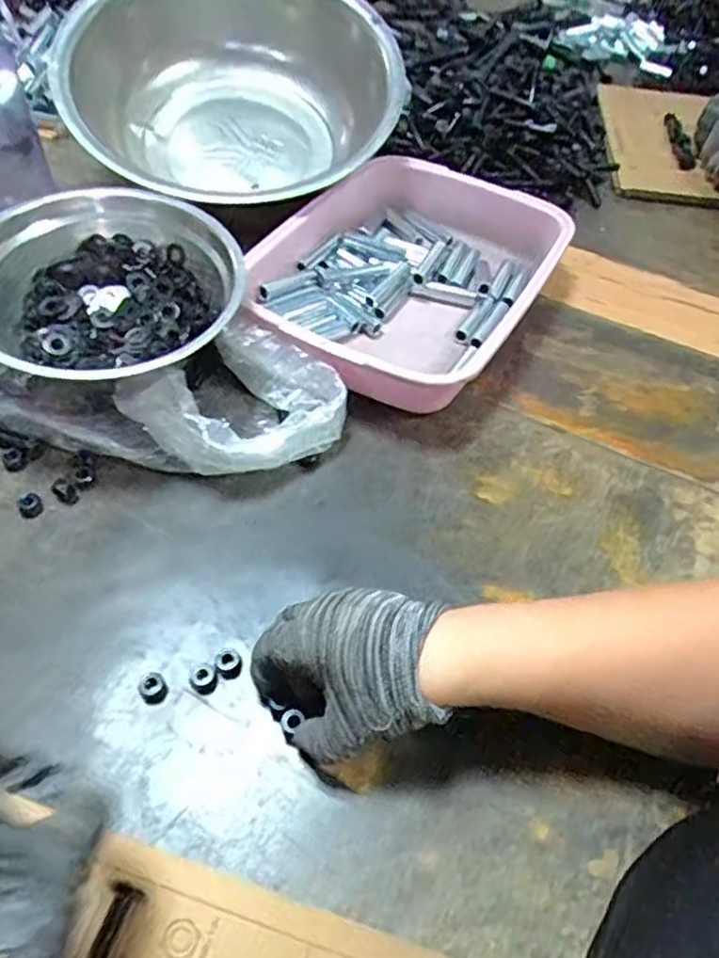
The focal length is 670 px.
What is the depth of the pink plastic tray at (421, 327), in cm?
64.7
